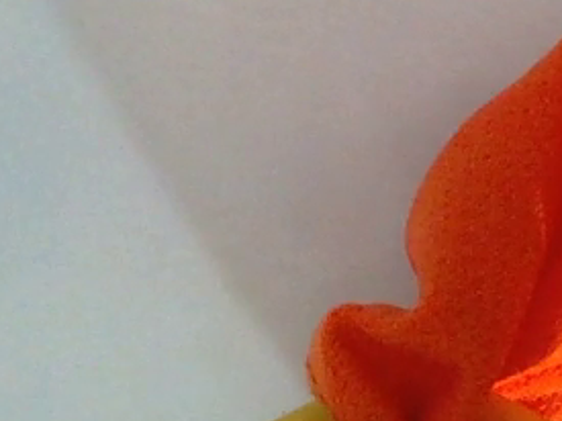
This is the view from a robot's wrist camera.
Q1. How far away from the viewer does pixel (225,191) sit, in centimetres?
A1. 12.8

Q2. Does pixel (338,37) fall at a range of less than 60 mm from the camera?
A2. No.

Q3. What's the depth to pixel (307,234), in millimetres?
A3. 126

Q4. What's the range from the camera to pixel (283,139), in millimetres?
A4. 125

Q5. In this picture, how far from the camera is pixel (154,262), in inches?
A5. 5.2

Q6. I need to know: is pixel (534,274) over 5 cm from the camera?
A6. Yes.

